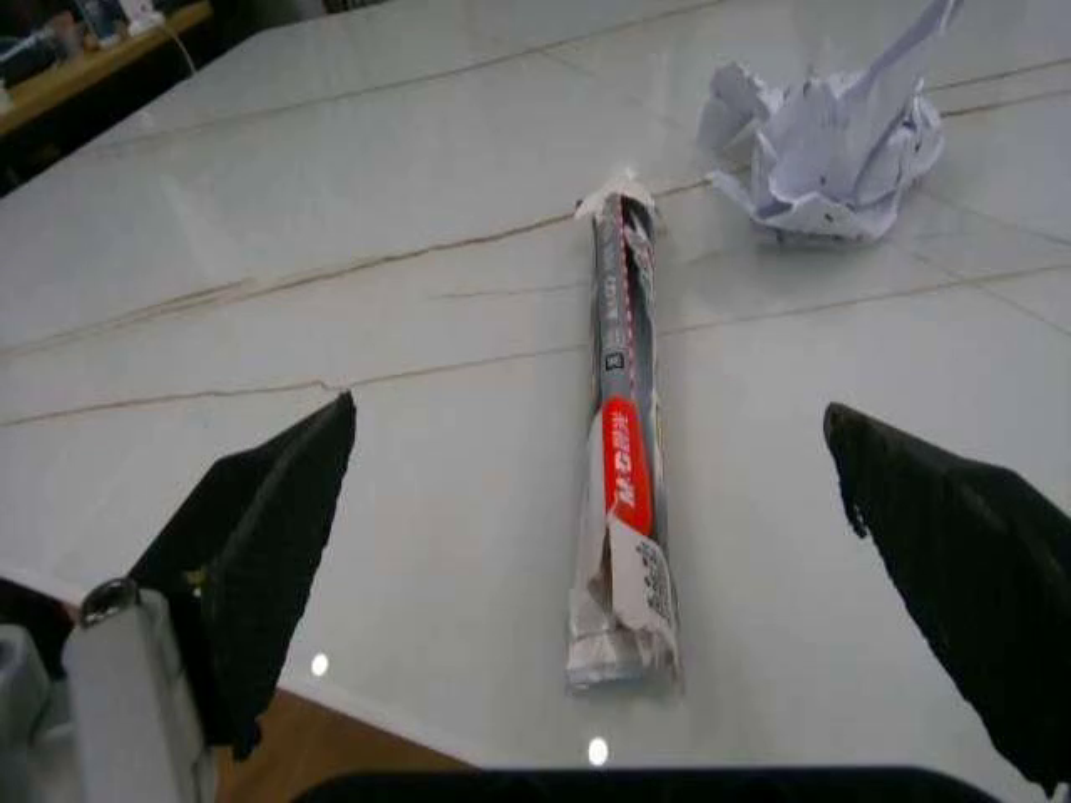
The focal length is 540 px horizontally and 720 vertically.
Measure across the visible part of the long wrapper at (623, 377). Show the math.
True size: about 19.2 cm
Edges: (623, 179), (623, 678)
Size in pixels = 678 - 179 = 499 px
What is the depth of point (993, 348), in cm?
20.6
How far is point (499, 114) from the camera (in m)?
0.473
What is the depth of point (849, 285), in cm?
24.5
